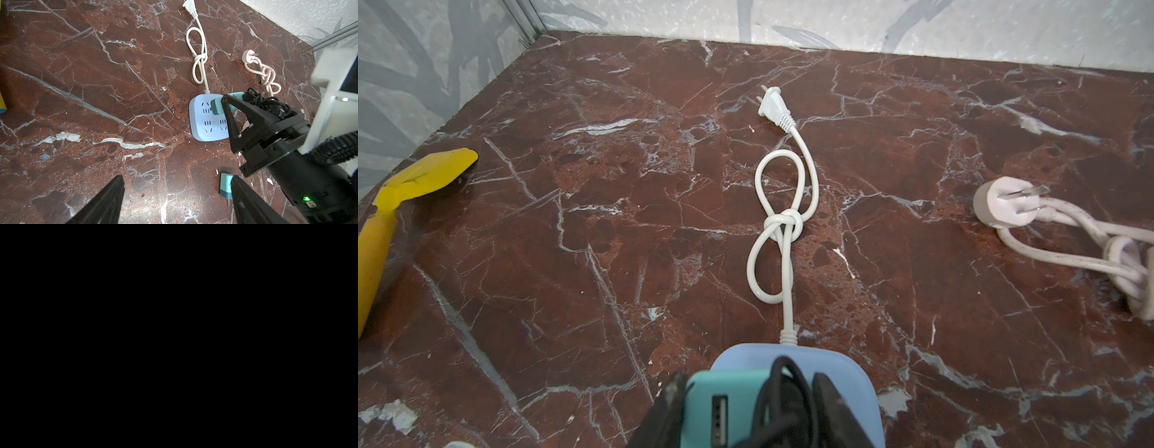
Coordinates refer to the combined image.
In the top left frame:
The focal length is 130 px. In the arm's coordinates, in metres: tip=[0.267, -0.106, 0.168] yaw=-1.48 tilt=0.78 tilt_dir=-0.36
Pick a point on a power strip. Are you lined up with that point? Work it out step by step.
Power strip: at (197, 116)
Spot straight below the gripper: (143, 158)
Error right in the image ≈ 0.100 m
Error up in the image ≈ 0.077 m
Image right, in the arm's axes = (cos(yaw), sin(yaw)) = (cos(-1.48), sin(-1.48)) = (0.091, -0.996)
Image up, in the arm's axes = (-sin(yaw), cos(yaw)) = (0.996, 0.091)
Move = error right × image right + error up × image up = 0.100 × (0.091, -0.996) + 0.077 × (0.996, 0.091) = (0.086, -0.093) m
New position = tip + move = (0.267, -0.106) + (0.086, -0.093) = (0.353, -0.199) m
Distance to move = √(0.086² + (-0.093)²) = 0.127 m
Lined up (within 0.02 m)? 0.127 ≥ 0.02, so no
